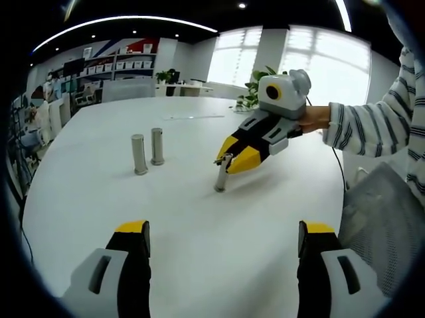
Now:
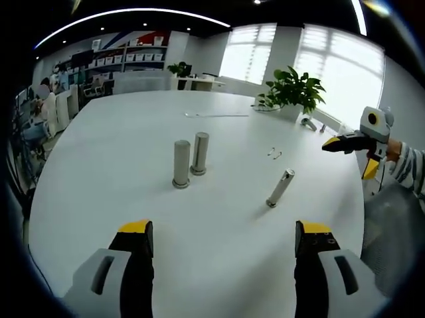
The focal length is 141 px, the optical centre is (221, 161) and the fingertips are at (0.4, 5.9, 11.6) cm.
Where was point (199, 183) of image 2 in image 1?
[156, 171]
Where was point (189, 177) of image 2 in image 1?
[147, 166]
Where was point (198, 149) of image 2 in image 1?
[154, 142]
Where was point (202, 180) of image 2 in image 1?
[159, 169]
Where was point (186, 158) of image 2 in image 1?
[141, 149]
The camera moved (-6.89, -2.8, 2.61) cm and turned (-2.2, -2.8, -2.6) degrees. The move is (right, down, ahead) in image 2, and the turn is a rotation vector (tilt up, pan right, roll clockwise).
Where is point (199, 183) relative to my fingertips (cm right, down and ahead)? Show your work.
Match in image 1: (156, 171)
Lens distortion: too large to triangulate
Estimated depth ≈ 20.5 cm
Right of the camera = (x - centre x) * depth / focal length = (199 - 221) * 20.5 / 141 = -3.2 cm
Down from the camera = (y - centre y) * depth / focal length = (183 - 161) * 20.5 / 141 = 3.2 cm
Offset = (right, down, depth) - fingertips = (-3.2, 3.2, 20.5) - (0.4, 5.9, 11.6) = (-3.6, -2.7, 8.9) cm
Would closing now pinch that exact spot? no
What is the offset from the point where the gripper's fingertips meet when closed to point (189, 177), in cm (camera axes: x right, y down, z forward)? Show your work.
Match in image 1: (147, 166)
Lens distortion: too large to triangulate
Estimated depth ≈ 21.0 cm
Right of the camera ≈ -5.0 cm
Down from the camera ≈ 2.4 cm
Offset = (right, down, depth) - fingertips = (-5.0, 2.4, 21.0) - (0.4, 5.9, 11.6) = (-5.4, -3.5, 9.4) cm
Would closing now pinch that exact spot? no
